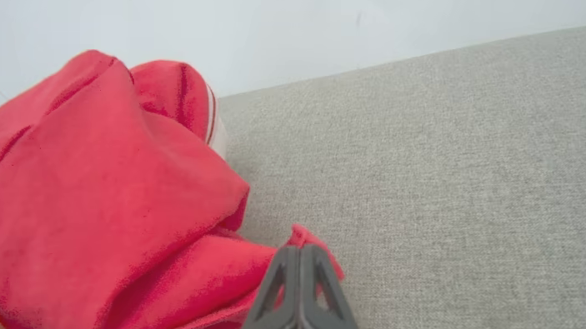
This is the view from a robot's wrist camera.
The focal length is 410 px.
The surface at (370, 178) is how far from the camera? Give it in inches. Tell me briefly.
The surface at (370, 178) is at a depth of 8.3 in.
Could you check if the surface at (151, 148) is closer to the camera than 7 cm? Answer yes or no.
no
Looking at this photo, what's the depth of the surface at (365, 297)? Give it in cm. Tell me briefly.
In this image, the depth of the surface at (365, 297) is roughly 15.1 cm.
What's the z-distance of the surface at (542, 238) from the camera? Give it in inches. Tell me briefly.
Along the camera's viewing axis, the surface at (542, 238) is 5.8 in out.
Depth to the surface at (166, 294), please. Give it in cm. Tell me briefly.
The camera is separated from the surface at (166, 294) by 12.2 cm.
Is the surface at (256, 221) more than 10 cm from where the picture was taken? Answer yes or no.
yes
